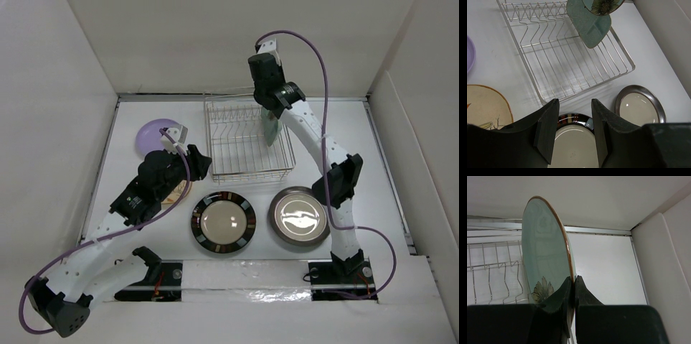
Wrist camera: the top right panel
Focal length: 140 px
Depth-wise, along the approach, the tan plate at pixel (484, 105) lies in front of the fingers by 92 mm.
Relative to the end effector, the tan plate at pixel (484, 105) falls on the left.
